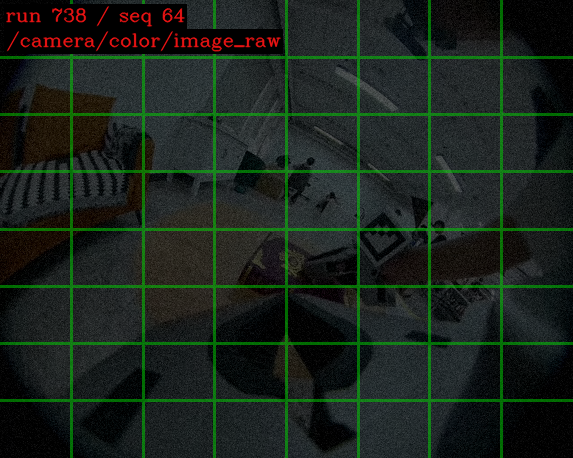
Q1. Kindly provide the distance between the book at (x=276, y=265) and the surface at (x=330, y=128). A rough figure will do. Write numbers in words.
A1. five hundred fifteen centimetres

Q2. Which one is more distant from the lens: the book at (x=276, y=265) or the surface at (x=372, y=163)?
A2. the surface at (x=372, y=163)

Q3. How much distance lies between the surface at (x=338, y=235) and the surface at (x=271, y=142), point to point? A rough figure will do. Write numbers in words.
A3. four hundred four centimetres

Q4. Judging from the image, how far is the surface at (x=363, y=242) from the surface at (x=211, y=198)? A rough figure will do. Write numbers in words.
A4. one hundred sixty-nine centimetres

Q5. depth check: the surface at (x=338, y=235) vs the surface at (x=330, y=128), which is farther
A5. the surface at (x=330, y=128)

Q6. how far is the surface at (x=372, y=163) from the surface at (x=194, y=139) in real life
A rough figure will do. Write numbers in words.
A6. five hundred forty-two centimetres

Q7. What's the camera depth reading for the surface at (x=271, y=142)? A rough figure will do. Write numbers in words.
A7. four hundred forty-three centimetres

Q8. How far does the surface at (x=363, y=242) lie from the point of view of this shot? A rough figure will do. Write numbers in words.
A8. eighteen centimetres

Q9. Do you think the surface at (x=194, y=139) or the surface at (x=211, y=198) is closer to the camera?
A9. the surface at (x=194, y=139)

